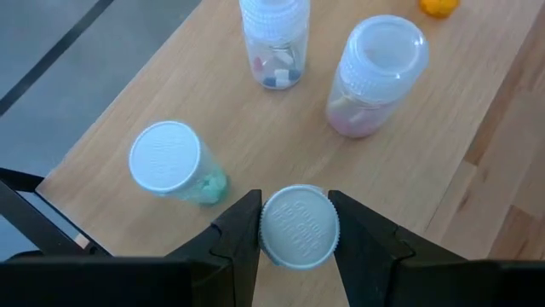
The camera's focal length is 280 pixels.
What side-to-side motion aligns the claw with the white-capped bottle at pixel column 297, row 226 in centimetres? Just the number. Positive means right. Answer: -0.3
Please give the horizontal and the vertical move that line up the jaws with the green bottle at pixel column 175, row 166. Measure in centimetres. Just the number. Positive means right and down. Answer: [-4.5, -1.8]
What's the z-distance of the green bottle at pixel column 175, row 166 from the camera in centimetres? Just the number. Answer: 9.8
